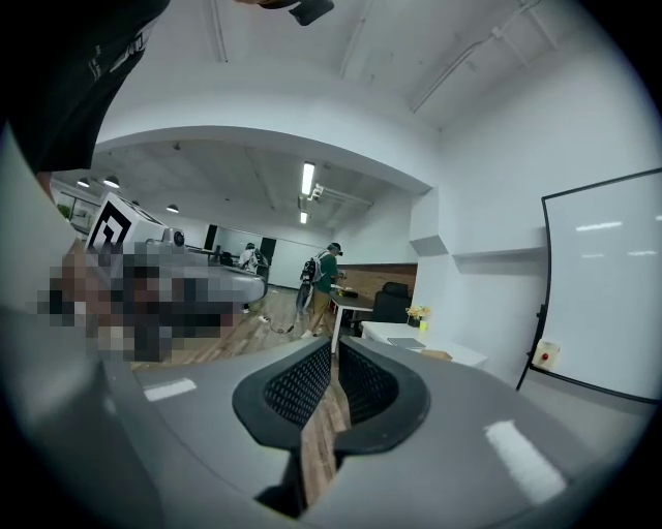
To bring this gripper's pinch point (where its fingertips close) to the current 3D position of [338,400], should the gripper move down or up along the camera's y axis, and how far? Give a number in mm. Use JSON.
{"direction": "down", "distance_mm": 1236}

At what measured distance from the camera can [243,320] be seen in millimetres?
2444

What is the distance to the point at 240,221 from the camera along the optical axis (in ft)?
16.170

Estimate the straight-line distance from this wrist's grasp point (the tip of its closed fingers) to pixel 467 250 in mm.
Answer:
1474

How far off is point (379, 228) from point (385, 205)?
0.464 meters

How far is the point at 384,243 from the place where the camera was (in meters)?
2.533

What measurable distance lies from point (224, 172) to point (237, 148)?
1.322 m

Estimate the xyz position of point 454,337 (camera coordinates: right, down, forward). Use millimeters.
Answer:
(1102, 694, 1100)

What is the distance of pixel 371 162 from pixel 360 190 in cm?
231.3

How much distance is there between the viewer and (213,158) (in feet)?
9.594

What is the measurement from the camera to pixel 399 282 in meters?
2.129

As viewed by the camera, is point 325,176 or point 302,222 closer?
point 325,176

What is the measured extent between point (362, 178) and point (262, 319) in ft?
11.156

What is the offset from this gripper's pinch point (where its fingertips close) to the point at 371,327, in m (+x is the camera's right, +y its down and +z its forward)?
(0.332, 0.489, 1.076)

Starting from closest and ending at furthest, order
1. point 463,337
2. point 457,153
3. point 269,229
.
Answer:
1. point 463,337
2. point 457,153
3. point 269,229

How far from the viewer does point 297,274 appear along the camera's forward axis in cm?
539.1

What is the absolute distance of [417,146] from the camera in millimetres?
1305

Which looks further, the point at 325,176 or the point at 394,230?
the point at 325,176

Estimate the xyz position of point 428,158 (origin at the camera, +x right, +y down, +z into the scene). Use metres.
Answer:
(1.034, -1.081, 1.331)

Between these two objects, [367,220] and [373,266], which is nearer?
[373,266]

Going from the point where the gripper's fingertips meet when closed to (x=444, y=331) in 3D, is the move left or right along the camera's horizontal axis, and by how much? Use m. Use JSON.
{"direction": "right", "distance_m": 1.013}

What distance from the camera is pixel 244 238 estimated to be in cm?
521.3

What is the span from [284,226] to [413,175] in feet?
15.369

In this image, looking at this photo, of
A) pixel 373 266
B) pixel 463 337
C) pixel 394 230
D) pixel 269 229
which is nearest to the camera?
pixel 463 337

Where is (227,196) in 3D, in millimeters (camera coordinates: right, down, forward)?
(-3766, -2284, 4799)

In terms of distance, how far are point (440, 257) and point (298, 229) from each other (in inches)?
186.65

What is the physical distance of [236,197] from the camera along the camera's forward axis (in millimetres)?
4886
